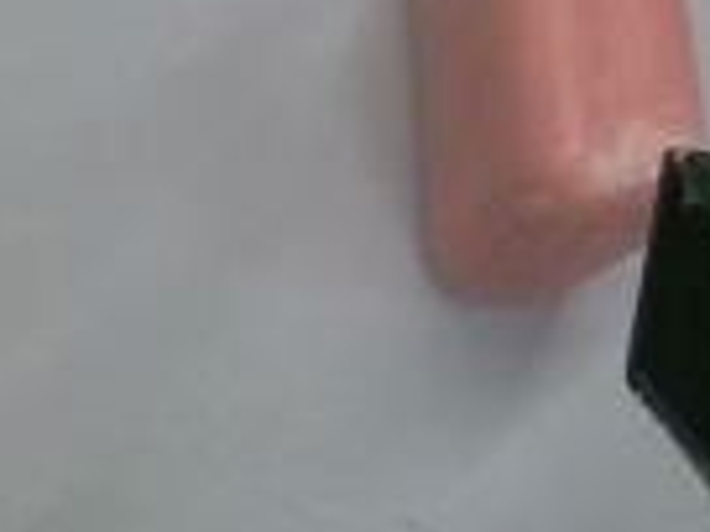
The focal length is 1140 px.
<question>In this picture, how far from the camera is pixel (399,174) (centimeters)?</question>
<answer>Approximately 21.5 centimeters</answer>
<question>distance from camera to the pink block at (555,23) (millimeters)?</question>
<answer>Approximately 171 millimeters</answer>
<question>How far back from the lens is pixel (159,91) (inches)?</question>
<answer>Approximately 8.2 inches</answer>
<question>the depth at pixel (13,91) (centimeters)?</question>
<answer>Approximately 20.3 centimeters</answer>
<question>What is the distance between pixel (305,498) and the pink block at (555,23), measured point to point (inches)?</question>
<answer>Approximately 3.4 inches</answer>
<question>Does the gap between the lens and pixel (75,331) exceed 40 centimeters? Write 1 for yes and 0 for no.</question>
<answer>0</answer>
